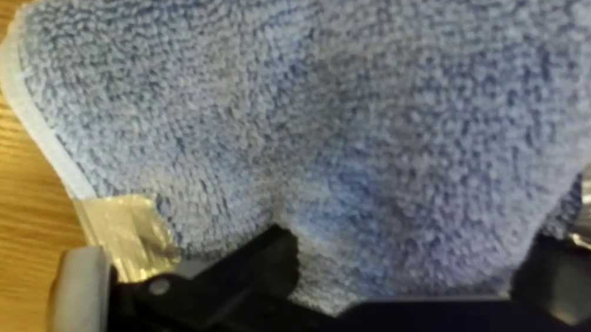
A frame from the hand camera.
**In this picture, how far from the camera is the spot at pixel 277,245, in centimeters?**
11.8cm

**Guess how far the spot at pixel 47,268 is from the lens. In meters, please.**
0.170m

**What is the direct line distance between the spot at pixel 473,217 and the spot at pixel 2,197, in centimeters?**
16.2cm

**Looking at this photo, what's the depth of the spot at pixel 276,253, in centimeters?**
11.7cm

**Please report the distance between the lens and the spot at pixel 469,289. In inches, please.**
4.6in

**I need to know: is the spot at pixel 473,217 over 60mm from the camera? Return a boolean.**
True

